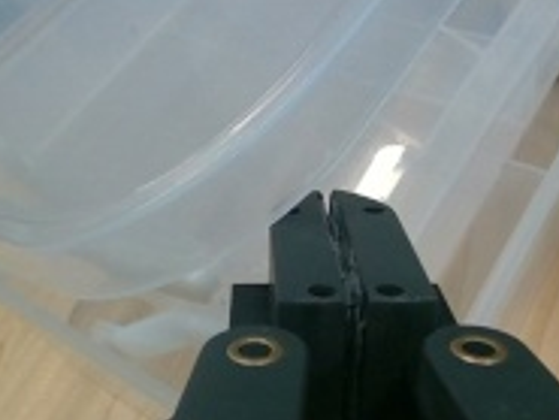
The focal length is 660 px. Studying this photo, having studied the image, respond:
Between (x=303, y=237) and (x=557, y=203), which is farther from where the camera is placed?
(x=557, y=203)

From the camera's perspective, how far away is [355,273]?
3.76 inches

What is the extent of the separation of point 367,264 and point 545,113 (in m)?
0.254

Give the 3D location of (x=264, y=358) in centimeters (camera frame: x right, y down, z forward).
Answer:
(-0.2, 1.8, 8.0)

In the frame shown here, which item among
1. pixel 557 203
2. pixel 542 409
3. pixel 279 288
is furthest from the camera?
pixel 557 203

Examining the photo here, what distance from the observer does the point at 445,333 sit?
8.0cm

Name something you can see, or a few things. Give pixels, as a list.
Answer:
- clear plastic box (243, 61)

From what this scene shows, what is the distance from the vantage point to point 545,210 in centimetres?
17.5

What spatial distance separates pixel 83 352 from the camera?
285 millimetres

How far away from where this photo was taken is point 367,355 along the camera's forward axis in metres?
0.086

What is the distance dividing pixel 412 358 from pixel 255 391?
0.026m

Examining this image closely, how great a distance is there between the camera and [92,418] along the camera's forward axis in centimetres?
26.4

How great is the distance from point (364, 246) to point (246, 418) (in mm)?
42

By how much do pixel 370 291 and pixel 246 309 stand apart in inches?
0.78

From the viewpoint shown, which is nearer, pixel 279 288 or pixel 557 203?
pixel 279 288

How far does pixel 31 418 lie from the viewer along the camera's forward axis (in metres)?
0.270

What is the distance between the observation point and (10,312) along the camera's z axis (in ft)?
1.006

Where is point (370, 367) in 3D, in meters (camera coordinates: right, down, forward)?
(0.012, 0.021, 0.086)
